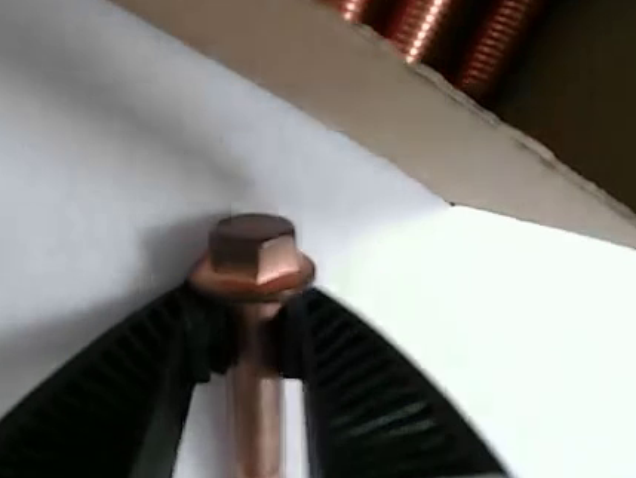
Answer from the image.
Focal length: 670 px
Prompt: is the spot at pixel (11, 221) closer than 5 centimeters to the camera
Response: No

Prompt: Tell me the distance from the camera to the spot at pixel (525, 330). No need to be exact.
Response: Around 15 centimeters

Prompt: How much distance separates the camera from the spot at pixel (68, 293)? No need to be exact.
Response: Around 10 centimeters

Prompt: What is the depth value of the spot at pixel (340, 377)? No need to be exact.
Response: Around 10 centimeters

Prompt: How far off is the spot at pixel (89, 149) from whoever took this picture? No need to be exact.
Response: Around 10 centimeters

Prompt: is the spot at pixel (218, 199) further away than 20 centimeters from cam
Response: No

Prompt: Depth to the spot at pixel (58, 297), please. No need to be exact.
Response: Around 10 centimeters

